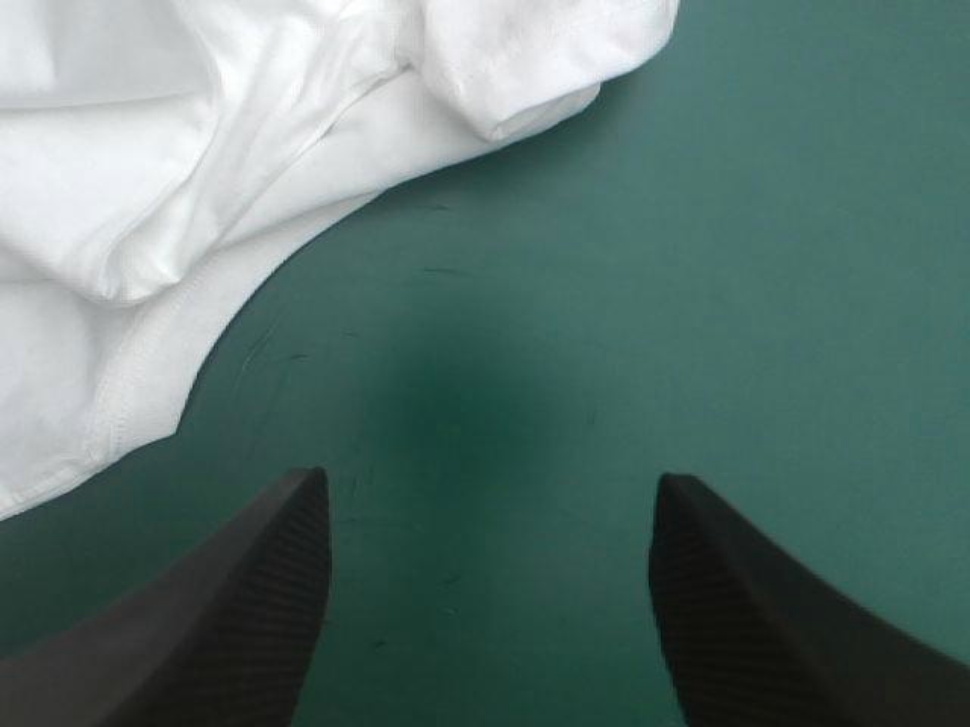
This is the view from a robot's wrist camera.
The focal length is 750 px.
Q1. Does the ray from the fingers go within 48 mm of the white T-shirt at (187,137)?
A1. Nope

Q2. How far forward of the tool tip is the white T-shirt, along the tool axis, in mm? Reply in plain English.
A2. Only counting the approach direction, the white T-shirt is forward of the fingertip plane by 147 mm.

